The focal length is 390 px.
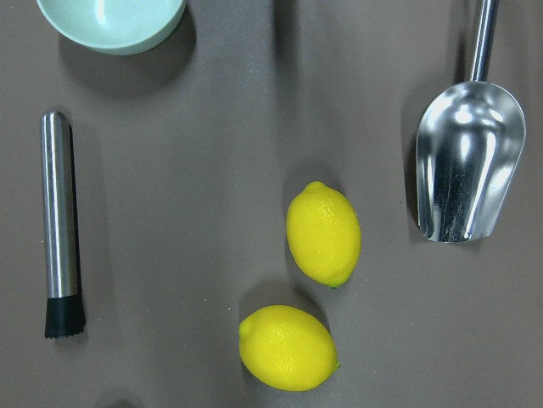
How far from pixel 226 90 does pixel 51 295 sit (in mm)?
249

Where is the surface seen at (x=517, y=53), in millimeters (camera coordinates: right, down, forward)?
(249, -152, 397)

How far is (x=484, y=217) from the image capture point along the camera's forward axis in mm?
365

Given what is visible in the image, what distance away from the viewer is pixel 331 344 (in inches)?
13.18

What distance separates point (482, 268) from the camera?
0.383 metres

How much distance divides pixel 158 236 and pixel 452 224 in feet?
0.928

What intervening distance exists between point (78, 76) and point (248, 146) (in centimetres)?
18.1

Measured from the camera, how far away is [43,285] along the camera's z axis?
1.224ft

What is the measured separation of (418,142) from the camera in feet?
1.206

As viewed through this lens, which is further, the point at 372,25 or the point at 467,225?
the point at 372,25

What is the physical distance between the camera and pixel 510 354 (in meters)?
0.379

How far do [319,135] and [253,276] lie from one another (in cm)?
15.2

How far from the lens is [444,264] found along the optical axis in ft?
1.256

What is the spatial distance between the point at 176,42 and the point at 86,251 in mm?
222

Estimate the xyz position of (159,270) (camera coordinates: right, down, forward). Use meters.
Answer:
(-0.108, 0.065, 0.376)

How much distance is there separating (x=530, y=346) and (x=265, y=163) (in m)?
0.313

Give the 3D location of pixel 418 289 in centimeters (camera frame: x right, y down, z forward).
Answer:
(14.2, 8.4, 38.1)

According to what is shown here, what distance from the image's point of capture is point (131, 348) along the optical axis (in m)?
0.371

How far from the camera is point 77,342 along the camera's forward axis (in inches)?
14.59
